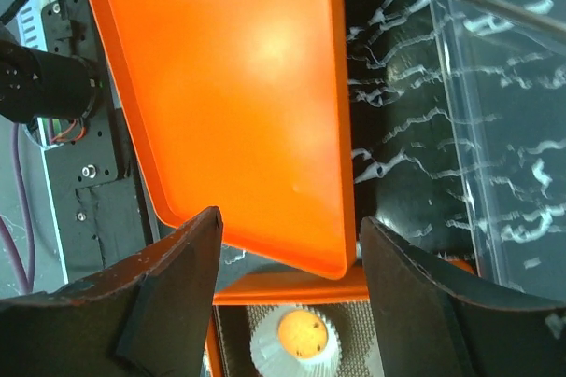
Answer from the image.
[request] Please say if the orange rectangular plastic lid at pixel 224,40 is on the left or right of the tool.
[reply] Left for the orange rectangular plastic lid at pixel 224,40.
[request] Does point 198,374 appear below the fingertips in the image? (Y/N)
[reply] Y.
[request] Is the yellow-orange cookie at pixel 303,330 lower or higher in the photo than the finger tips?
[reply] In the photo, the yellow-orange cookie at pixel 303,330 appears lower than the finger tips.
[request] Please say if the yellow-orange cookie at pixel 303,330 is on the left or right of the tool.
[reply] Right for the yellow-orange cookie at pixel 303,330.
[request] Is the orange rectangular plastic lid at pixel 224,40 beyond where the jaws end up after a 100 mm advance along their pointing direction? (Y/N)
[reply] Y
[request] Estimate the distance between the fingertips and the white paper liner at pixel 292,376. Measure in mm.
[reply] Around 201 mm, I'd say.
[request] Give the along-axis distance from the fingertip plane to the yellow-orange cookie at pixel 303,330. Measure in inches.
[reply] 0.5 in or so.
